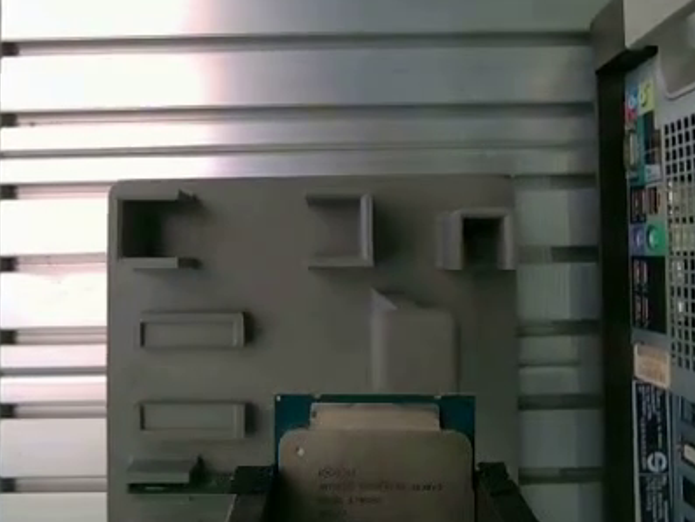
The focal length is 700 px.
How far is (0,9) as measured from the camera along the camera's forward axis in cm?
37.9

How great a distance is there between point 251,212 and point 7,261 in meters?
0.139

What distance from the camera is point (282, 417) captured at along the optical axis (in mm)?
156

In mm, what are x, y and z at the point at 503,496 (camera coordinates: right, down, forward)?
(31, 46, 140)

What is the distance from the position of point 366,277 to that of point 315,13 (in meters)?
0.149

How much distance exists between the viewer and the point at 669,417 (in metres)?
0.361

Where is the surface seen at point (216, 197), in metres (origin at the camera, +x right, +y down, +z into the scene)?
(-0.071, -0.035, 0.372)

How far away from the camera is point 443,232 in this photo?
1.179 feet

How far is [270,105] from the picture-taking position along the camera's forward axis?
1.242ft

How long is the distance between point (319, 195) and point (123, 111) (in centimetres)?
12.9

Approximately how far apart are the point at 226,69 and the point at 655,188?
0.230 metres

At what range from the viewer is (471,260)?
1.199 feet

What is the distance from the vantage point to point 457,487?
0.153 metres

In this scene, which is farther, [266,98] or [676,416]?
[266,98]

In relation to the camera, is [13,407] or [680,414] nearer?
[680,414]

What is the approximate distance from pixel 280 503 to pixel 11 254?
0.941 ft

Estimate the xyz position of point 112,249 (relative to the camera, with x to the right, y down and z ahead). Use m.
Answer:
(-0.113, -0.006, 0.332)

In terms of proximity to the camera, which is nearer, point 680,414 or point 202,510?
point 680,414

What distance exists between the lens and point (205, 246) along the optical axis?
0.372m

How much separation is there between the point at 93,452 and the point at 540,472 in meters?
0.242

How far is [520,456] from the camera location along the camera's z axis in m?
0.383
